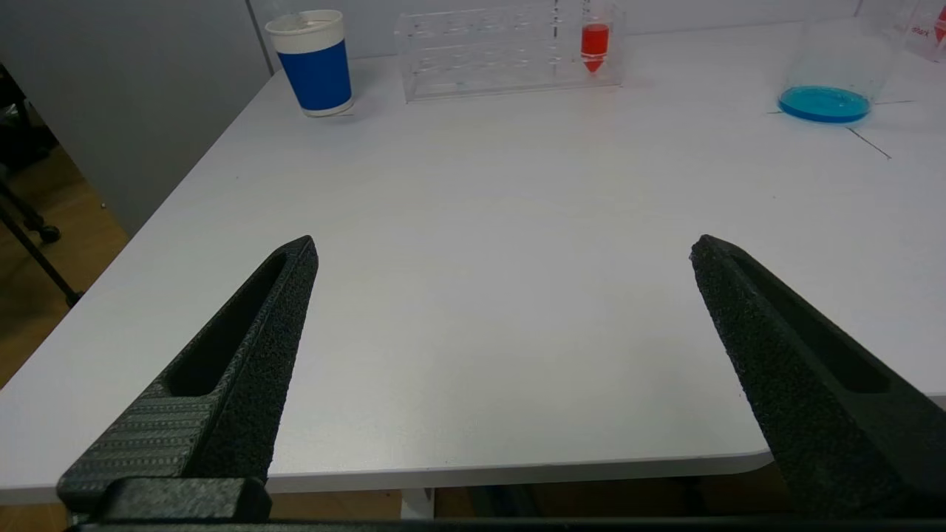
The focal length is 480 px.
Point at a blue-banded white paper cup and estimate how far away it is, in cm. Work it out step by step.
Pixel: (307, 34)
Opposite edges: (284, 67), (346, 59)
Apparent size = √((346 - 284)² + (67 - 59)²) = 63 px
Physical size ≈ 6.5 cm
Distance from the camera = focal length × physical size / apparent size = 480 × 6.5 / 63 = 49.5 cm
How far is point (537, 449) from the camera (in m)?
0.22
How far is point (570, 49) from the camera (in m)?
0.55
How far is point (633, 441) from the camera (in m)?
0.22
